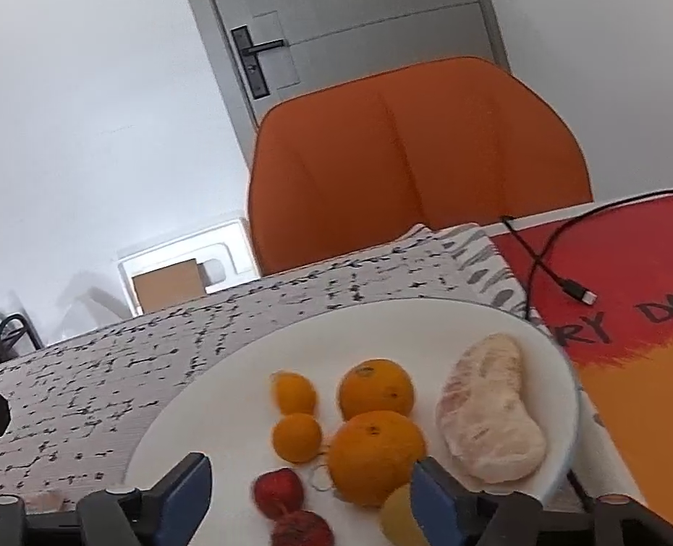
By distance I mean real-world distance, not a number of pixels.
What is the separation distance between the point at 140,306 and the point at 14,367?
128.3 centimetres

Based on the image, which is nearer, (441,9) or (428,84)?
(428,84)

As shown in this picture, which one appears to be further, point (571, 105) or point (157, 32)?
point (157, 32)

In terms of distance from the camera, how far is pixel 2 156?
1.62 meters

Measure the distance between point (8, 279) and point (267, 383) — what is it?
1.90m

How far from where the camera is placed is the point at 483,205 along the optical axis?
0.75m

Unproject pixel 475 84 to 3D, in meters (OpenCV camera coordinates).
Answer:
(0.203, -0.279, 0.745)

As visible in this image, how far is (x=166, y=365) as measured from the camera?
404mm

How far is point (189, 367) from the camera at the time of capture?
1.276 feet

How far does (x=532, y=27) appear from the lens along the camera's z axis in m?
1.29

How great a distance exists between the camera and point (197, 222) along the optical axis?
1.73 meters

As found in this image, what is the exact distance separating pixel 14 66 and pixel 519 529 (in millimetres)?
1970

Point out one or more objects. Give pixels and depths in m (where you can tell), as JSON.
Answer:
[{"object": "white plate", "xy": [213, 409], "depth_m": 0.279}, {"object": "yellow fruit", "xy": [401, 519]}]

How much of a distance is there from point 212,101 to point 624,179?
1.19 metres

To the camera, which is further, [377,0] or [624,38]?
[377,0]

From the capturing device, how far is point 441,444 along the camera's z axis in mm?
232

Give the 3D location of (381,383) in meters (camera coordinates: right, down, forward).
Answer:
(0.021, 0.051, 0.246)

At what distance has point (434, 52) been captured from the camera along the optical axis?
156.4cm
